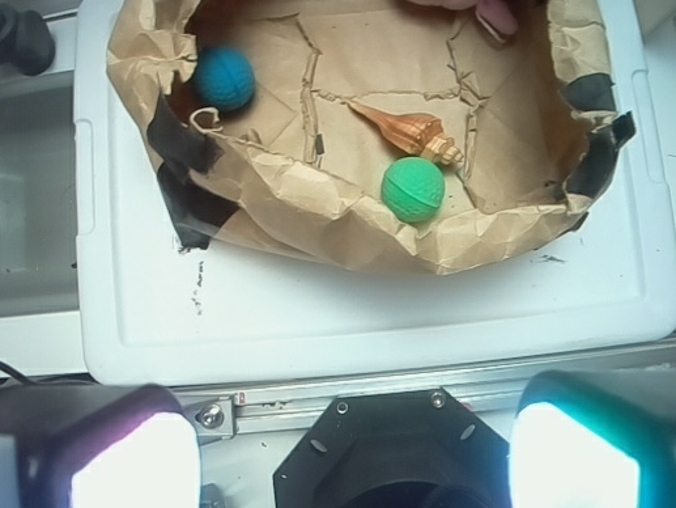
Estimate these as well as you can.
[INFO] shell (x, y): [411, 128]
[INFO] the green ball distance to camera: 26 cm
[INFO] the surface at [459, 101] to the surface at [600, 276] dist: 16 cm
